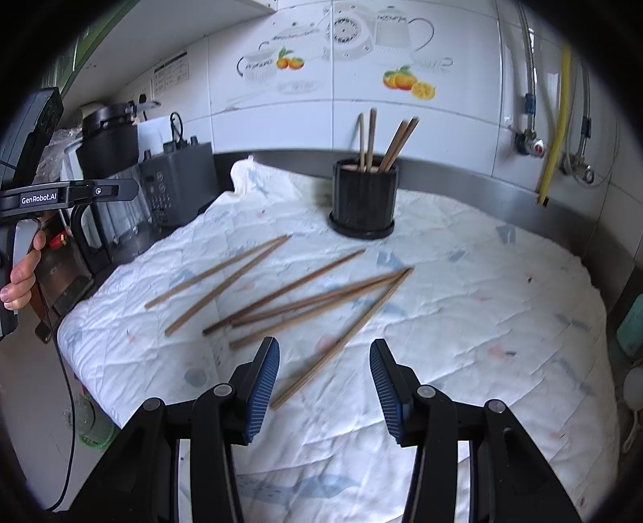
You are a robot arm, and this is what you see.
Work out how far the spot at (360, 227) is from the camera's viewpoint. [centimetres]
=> 37.4 centimetres
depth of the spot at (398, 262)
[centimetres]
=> 32.9 centimetres
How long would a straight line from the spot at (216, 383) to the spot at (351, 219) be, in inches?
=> 11.5 inches
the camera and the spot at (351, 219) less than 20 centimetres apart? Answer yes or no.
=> no
